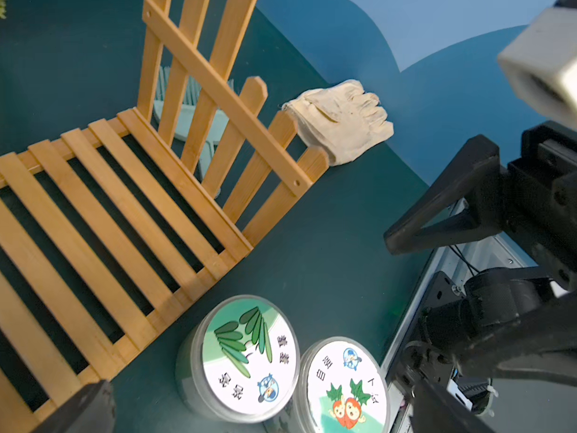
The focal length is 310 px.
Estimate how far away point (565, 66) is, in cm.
9.4
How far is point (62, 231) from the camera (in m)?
0.276
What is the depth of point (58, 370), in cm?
23.3
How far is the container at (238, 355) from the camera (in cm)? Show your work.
Actual size ~ 8.0 cm
Edges: (199, 325), (284, 405)
Size in pixels = sqrt((284 - 199)**2 + (405 - 325)**2) = 117 px
Depth = focal length * actual size / size in pixels = 310 * 8.0 / 117 = 21.2 cm
